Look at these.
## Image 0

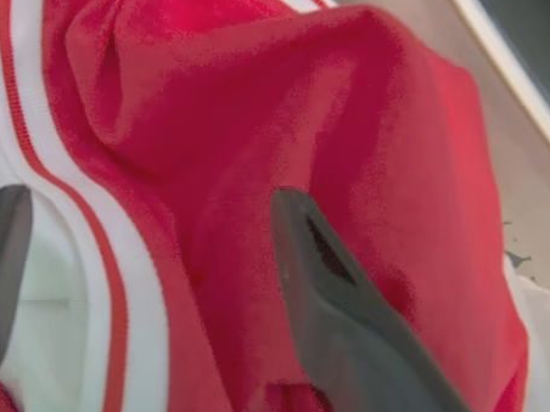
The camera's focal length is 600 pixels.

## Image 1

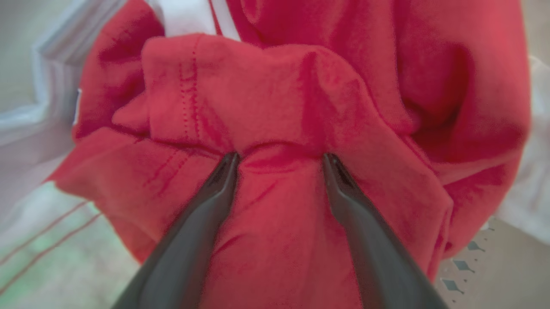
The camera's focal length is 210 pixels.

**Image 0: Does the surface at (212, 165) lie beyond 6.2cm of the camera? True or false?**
True

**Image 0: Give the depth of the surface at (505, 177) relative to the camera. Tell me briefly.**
18.9cm.

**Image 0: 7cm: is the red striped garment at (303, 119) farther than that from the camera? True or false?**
True

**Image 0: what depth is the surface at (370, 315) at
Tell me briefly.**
Close to 8.5cm.

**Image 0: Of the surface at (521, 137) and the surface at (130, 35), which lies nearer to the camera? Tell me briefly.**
The nearer one is the surface at (130, 35).

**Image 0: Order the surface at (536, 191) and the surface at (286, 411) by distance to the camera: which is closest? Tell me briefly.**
The nearer one is the surface at (286, 411).

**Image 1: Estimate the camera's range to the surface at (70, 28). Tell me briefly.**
I'd say 7.0cm.

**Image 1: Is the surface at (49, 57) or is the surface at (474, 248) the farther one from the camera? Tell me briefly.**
The farther one is the surface at (474, 248).

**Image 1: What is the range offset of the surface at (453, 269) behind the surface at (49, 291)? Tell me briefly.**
2.5cm more distance.

